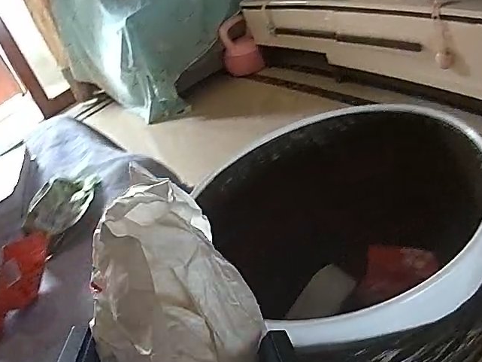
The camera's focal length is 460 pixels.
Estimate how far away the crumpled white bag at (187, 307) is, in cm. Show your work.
Actual span ≈ 4.4 cm
Edges: (94, 307), (258, 308)
Span in pixels = sqrt((258 - 94)^2 + (308 - 307)^2) = 164 px
Distance = focal length * actual span / span in pixels = 460 * 4.4 / 164 = 12.3 cm
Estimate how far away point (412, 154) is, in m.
0.286
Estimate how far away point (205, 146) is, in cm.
153.2
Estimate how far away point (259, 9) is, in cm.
160.1
